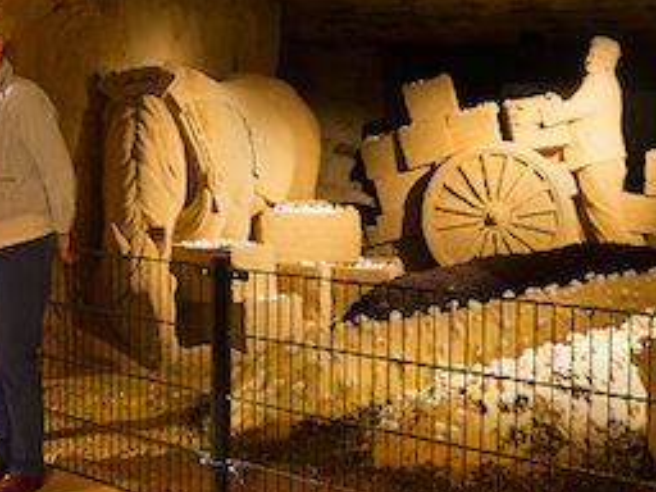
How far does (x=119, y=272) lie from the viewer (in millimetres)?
6313

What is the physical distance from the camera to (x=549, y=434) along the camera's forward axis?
474 cm

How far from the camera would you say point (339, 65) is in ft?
36.6

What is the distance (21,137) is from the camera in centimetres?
330

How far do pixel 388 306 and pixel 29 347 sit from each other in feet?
13.1

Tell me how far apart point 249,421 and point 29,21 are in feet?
8.70

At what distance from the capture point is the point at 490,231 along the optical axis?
28.7ft

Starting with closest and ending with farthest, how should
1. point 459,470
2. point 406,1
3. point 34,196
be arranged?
point 34,196 → point 459,470 → point 406,1

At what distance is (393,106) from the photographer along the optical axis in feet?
37.5

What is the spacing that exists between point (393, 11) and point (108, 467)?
20.2 ft

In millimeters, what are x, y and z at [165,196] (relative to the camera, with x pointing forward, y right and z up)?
(6213, -1056, 324)

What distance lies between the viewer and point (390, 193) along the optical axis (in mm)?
9339

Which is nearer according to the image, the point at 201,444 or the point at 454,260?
the point at 201,444

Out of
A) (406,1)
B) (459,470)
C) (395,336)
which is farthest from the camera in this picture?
(406,1)

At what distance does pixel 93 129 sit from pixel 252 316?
5.41 ft

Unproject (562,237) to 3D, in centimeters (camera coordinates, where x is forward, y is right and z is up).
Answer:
(865, 201, 9)

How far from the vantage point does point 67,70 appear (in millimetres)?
5941

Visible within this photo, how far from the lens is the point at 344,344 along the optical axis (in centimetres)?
566

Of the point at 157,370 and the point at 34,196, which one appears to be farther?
the point at 157,370

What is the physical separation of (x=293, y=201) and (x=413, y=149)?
1516mm

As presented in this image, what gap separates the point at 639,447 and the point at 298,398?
1.67 metres

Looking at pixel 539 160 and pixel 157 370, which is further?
pixel 539 160

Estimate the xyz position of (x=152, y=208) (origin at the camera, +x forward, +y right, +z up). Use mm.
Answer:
(6163, -1130, 239)
